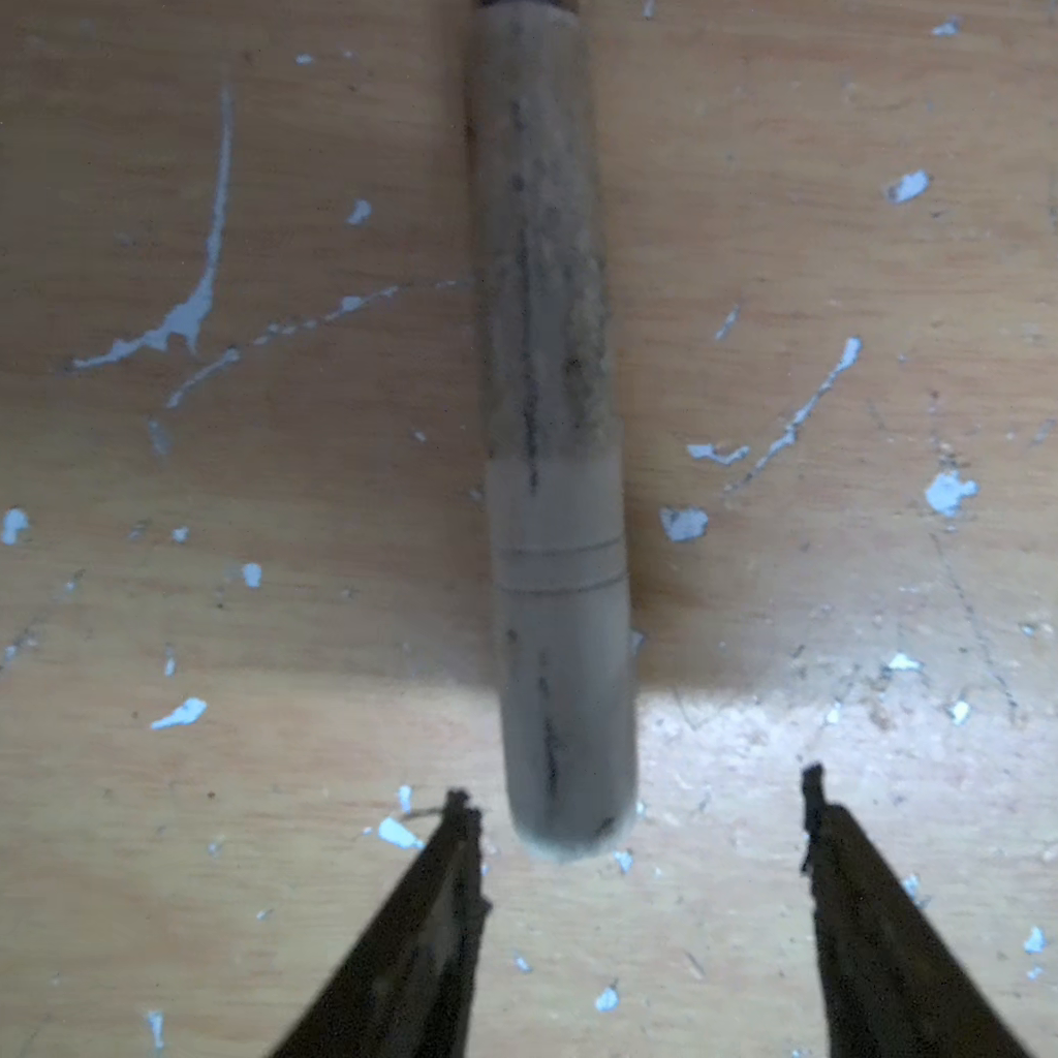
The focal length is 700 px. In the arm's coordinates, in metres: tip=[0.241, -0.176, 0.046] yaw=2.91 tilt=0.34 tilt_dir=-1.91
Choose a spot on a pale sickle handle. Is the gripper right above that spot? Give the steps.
Pale sickle handle: pixel (549, 418)
Where the gripper would land: (627, 729)
Error right in the picture ≈ -0.012 m
Error up in the picture ≈ 0.053 m
Picture right, in the arm's axes = (cos(yaw), sin(yaw)) = (cos(2.91), sin(2.91)) = (-0.973, 0.230)
Picture up, in the arm's axes = (-sin(yaw), cos(yaw)) = (-0.230, -0.973)
Move = error right × picture right + error up × picture up = -0.012 × (-0.973, 0.230) + 0.053 × (-0.230, -0.973) = (-0.001, -0.054) m
Goal = tip + move = (0.241, -0.176) + (-0.001, -0.054) = (0.240, -0.230) m
Length of the move = √((-0.001)² + (-0.054)²) = 0.054 m
Lined up (within 0.02 m)? 0.054 ≥ 0.02, so no
